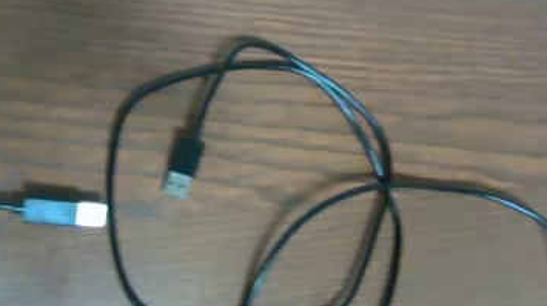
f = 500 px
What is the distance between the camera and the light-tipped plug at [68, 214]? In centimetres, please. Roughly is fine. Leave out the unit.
24
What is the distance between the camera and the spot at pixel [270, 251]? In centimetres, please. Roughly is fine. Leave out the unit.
29
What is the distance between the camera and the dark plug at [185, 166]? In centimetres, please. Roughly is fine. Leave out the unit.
27
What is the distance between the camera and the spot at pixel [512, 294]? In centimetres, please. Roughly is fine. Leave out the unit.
37
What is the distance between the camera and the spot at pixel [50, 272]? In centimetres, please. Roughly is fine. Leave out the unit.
24
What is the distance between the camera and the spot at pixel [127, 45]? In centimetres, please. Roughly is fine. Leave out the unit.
27
